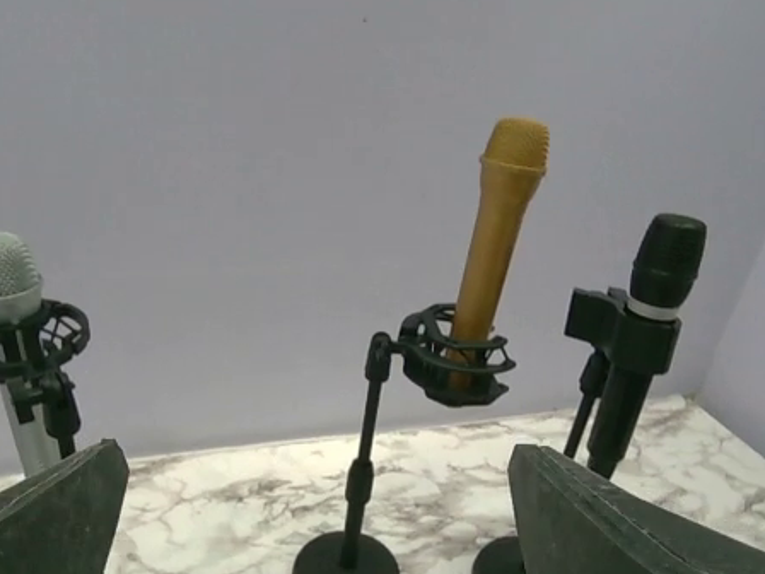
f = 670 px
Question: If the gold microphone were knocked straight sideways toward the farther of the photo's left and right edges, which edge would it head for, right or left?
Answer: left

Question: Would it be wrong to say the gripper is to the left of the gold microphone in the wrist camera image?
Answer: no

